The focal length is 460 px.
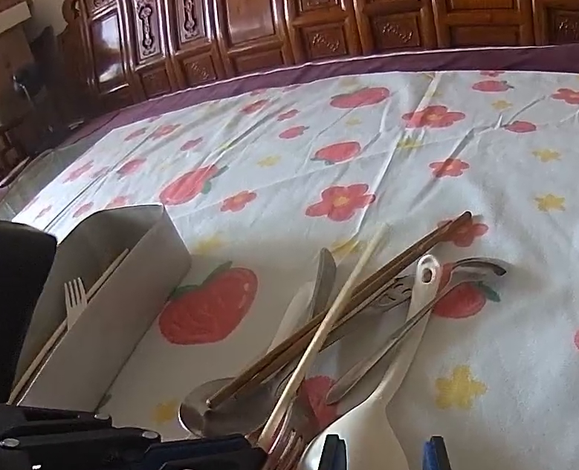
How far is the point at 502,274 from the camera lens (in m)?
0.260

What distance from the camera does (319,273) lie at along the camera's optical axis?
0.299 m

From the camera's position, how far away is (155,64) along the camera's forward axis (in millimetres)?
1635

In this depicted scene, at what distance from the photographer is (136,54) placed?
5.455ft

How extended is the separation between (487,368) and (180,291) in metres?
0.236

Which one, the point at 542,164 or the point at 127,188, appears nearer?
the point at 542,164

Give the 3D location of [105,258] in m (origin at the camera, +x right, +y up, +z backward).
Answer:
(-0.180, -0.014, -0.423)

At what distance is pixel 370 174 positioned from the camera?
0.408m

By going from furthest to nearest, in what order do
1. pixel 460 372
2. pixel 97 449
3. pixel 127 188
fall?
pixel 127 188, pixel 460 372, pixel 97 449

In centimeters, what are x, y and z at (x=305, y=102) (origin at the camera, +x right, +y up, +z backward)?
(1.6, 18.9, -63.6)

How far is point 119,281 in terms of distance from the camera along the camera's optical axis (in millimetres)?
306

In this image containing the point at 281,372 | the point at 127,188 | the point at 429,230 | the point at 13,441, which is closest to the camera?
the point at 13,441

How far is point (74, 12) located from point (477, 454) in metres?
2.190

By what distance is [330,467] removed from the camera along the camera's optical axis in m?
0.099

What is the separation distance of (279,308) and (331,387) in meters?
0.080

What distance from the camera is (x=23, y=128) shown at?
1717 mm

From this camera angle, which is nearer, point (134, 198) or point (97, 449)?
point (97, 449)

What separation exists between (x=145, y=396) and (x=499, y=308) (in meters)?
0.227

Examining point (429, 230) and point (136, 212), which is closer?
point (429, 230)

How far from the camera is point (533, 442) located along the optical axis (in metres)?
0.169

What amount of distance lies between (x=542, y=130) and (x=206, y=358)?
0.373 meters

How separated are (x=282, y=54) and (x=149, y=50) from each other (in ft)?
1.910

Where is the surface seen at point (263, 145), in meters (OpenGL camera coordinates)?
(-0.033, 0.108, -0.543)
